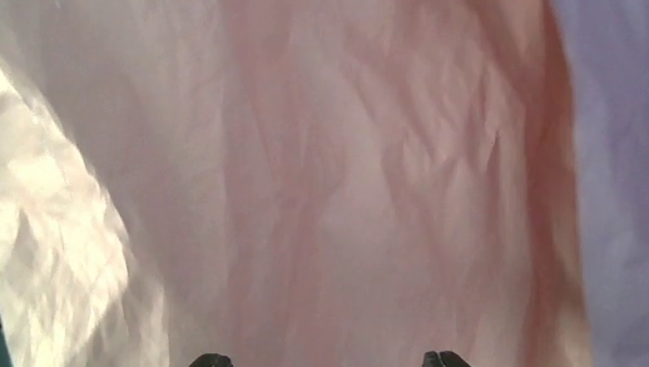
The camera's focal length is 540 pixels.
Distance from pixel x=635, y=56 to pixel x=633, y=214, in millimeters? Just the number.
46
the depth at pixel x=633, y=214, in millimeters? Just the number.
133
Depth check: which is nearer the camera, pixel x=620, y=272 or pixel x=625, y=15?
pixel x=620, y=272
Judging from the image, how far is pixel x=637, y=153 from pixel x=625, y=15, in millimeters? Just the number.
44
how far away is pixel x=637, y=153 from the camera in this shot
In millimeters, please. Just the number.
138
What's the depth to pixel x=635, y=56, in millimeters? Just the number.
148
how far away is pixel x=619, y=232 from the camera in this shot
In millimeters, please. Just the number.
135
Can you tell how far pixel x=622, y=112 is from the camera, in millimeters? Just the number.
145
